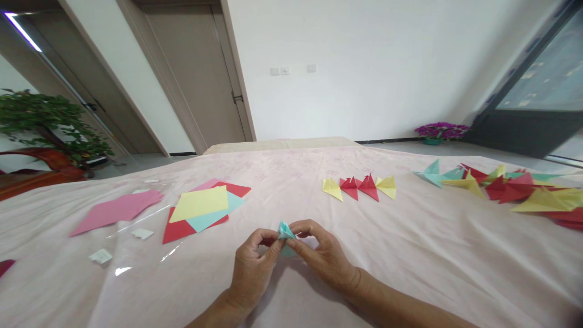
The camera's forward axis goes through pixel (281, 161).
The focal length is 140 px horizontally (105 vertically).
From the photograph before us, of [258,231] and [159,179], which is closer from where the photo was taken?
[258,231]

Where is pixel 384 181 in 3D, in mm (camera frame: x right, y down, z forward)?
(343, 88, 475)

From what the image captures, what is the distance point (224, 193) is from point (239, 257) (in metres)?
0.312

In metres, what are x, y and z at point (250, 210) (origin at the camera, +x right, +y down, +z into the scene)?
(-0.090, 0.188, 0.413)

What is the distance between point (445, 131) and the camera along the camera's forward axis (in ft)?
5.985

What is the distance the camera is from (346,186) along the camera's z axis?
475 millimetres

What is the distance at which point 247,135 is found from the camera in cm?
210.9

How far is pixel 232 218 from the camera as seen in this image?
389 mm

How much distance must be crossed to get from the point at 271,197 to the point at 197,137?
1.950 metres

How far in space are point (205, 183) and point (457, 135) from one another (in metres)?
2.881

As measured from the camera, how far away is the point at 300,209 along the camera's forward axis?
16.05 inches

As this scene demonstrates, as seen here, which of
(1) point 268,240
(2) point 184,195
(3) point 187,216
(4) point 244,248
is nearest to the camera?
(4) point 244,248

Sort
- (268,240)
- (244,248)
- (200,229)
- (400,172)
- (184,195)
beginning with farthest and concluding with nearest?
(400,172) > (184,195) > (200,229) > (268,240) > (244,248)

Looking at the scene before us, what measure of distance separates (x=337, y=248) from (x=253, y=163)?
0.569 meters

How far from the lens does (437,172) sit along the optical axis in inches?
19.50

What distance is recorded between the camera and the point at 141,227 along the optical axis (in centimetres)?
37.1

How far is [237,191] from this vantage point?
1.643 ft

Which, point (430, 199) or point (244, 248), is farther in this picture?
point (430, 199)

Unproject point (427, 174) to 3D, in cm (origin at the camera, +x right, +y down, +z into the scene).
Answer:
(50.8, 5.7, 49.5)

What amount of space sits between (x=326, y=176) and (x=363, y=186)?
0.437ft

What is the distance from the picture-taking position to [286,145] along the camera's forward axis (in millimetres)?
953

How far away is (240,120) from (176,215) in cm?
188.4

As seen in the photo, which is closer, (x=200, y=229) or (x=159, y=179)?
(x=200, y=229)
